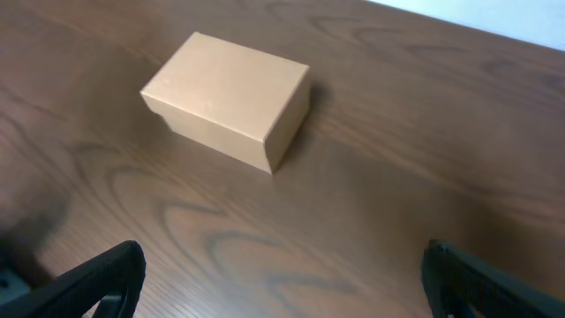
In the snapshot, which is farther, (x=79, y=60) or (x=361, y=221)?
(x=79, y=60)

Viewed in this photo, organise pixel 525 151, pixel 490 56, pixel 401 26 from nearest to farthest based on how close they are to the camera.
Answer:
pixel 525 151 → pixel 490 56 → pixel 401 26

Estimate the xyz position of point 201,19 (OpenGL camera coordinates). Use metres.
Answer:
(-0.168, 0.296, -0.611)

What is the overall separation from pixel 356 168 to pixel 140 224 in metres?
0.323

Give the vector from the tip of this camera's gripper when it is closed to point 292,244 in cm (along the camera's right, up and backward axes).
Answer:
(1.7, -8.0, -28.5)

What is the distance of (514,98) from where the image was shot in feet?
1.490

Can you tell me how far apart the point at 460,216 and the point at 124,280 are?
0.412 metres

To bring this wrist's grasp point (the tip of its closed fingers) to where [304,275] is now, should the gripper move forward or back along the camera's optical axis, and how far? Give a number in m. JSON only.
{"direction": "forward", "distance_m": 0.267}

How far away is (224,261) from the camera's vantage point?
377 mm

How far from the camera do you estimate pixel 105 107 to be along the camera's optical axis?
51.8 cm

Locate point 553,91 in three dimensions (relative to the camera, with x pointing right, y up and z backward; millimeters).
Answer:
(438, 106, -454)

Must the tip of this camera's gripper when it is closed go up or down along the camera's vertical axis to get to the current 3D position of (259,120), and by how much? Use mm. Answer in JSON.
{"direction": "up", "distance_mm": 80}

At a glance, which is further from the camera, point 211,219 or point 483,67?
point 483,67

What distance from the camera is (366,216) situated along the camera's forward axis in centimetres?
38.9

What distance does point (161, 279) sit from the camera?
0.373m

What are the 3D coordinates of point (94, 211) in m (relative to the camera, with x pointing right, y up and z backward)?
(-0.277, -0.081, -0.426)

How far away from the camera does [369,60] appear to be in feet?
1.698

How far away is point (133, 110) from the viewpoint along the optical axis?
50.8cm

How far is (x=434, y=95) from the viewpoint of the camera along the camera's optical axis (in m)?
0.469

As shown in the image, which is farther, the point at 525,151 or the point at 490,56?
the point at 490,56

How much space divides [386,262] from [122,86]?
540 mm

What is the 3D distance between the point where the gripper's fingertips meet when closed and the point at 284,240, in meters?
0.299

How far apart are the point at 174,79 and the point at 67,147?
0.251m

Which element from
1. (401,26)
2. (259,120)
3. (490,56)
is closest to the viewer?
(259,120)

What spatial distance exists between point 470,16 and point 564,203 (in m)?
0.364

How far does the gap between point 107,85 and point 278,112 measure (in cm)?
38.9

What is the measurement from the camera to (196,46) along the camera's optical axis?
424mm
